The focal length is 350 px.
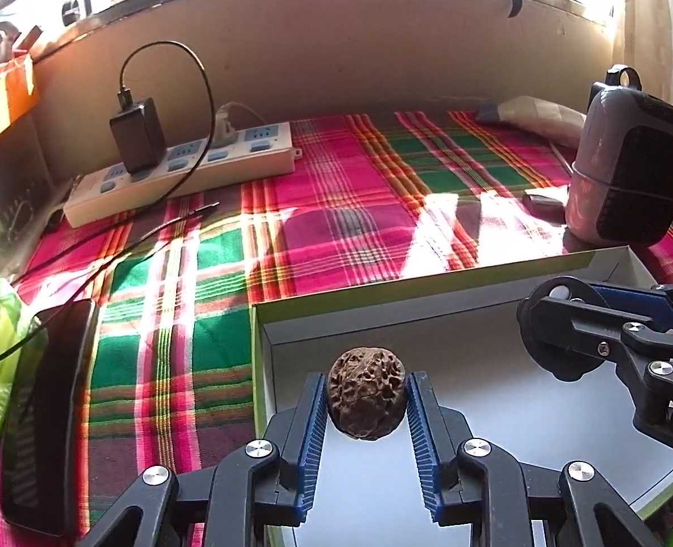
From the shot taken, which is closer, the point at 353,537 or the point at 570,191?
the point at 353,537

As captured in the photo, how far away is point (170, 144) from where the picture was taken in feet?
1.355

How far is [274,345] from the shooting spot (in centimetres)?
18.0

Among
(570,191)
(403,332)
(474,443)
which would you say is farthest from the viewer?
(570,191)

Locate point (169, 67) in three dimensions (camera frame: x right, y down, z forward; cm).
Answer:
(-21.7, -26.3, 34.9)

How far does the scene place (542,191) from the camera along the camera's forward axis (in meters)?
0.280

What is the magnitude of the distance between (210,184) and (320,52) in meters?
0.234

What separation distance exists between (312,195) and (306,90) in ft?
0.715

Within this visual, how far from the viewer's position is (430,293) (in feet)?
0.570

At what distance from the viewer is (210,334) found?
190 millimetres

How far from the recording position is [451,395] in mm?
155

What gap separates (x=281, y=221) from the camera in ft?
0.841

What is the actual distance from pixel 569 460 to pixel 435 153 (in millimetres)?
302

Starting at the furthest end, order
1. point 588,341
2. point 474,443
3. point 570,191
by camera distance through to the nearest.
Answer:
point 570,191 → point 588,341 → point 474,443

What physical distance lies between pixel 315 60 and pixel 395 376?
418mm

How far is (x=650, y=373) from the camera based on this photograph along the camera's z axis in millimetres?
58

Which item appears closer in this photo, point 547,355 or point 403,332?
point 547,355

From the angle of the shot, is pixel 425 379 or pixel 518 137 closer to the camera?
pixel 425 379

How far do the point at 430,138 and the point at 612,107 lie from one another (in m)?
0.223

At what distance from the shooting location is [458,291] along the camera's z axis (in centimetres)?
17.6

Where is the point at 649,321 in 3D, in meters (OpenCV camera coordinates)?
(0.107, 0.015, 0.082)

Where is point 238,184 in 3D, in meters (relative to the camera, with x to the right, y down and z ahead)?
(-0.090, -0.081, 0.301)

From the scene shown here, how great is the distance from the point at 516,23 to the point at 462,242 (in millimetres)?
408
